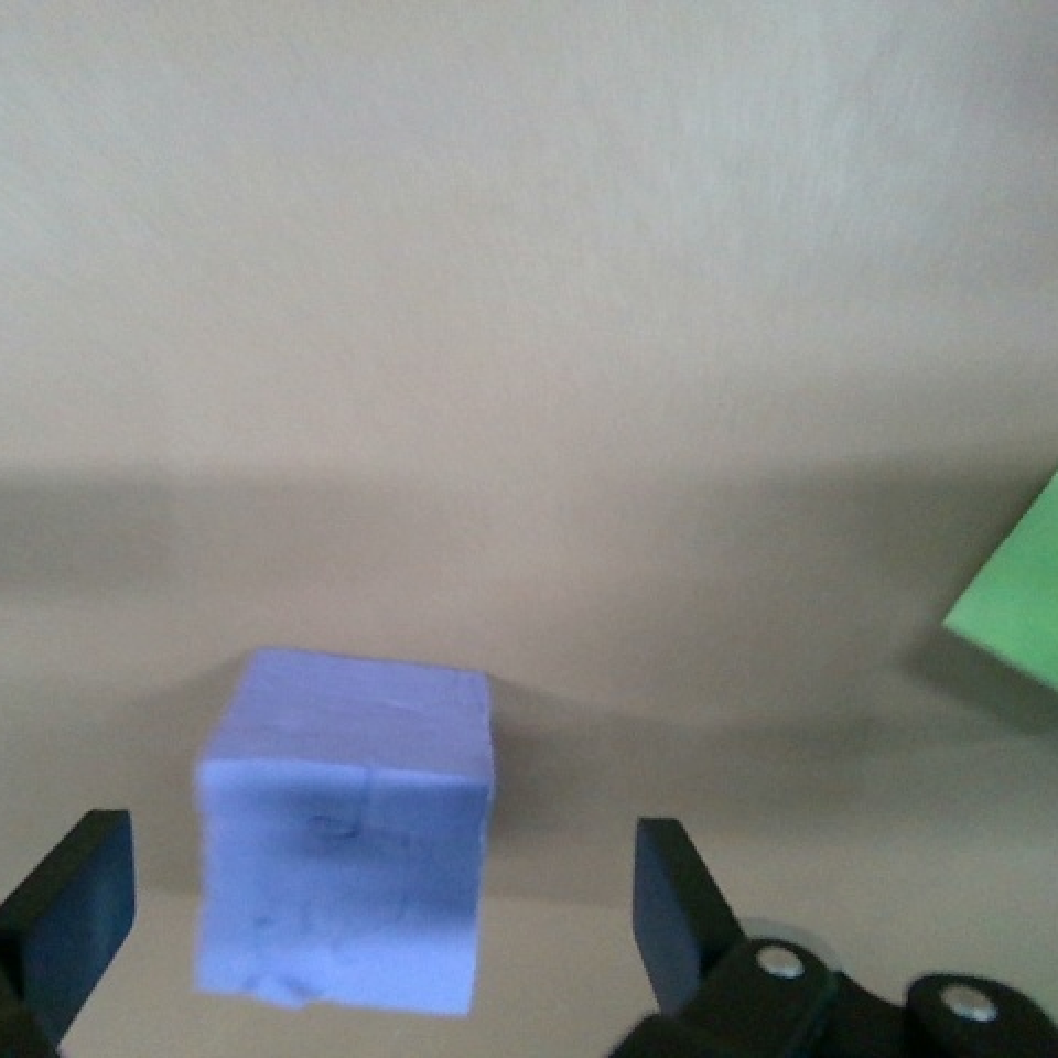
Tell me how long the purple block at (347, 776) is, end to end.
Options: 40 millimeters | 78 millimeters
Answer: 78 millimeters
In this picture, how far from the camera is the purple block at (347, 776)?
Options: 168 millimeters | 87 millimeters | 45 millimeters
Answer: 168 millimeters
120 millimeters of clearance, enough for the purple block at (347, 776)?
Options: Yes | No
Answer: Yes
Give me the depth of the green block at (1052, 605).
Options: 427 millimeters | 197 millimeters
Answer: 197 millimeters
